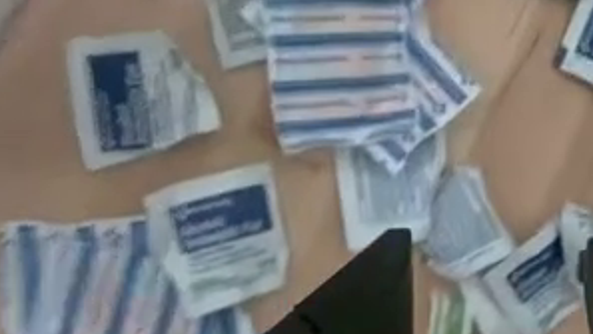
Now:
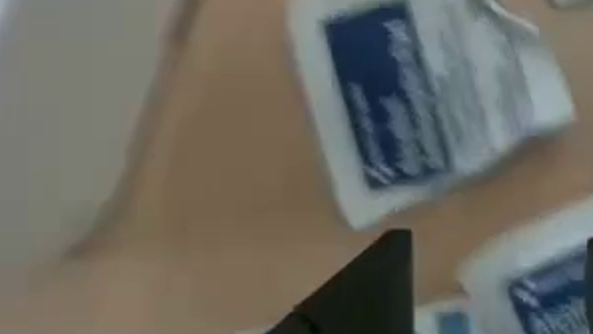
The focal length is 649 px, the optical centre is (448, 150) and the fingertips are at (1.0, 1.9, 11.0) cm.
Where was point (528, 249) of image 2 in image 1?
[188, 192]
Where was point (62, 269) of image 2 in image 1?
out of view
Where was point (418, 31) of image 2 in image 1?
[143, 72]
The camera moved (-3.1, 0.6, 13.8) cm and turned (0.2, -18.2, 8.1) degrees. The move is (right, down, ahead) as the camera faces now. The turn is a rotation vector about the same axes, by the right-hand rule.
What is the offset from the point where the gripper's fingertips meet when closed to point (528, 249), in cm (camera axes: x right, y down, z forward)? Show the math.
Match in image 1: (188, 192)
Lens distortion: small
Without the rotation = (188, 192) rotated by (-0.2, 18.2, -8.1) degrees = (414, 211)
Parallax in x = 414 - 528 = -114 px
Pixels from centre = 414 - 448 = -34 px
Depth = (focal length * move right - pixels from centre * move ahead) / parallax = (649 * (-3.1) - (-34) * 13.8) / (-114) = (-2011.9 - (-469.2)) / (-114) = -1542.7 / (-114) = 13.5 cm
Right of the camera = (x - centre x) * depth / focal length = (528 - 448) * 13.5 / 649 = 1.7 cm
Down from the camera = (y - centre y) * depth / focal length = (249 - 150) * 13.5 / 649 = 2.1 cm
Offset = (right, down, depth) - fingertips = (1.7, 2.1, 13.5) - (1.0, 1.9, 11.0) = (0.7, 0.2, 2.5) cm
Between the fingers? no
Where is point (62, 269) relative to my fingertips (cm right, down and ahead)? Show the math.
Match in image 1: out of view, so can't triangulate
Depth by eye ~ 13.0 cm
Right of the camera = (x - centre x) * depth / focal length = (62 - 448) * 13.0 / 649 = -7.7 cm
Down from the camera = (y - centre y) * depth / focal length = (269 - 150) * 13.0 / 649 = 2.4 cm
Offset = (right, down, depth) - fingertips = (-7.7, 2.4, 13.0) - (1.0, 1.9, 11.0) = (-8.7, 0.5, 2.0) cm
Between the fingers? no
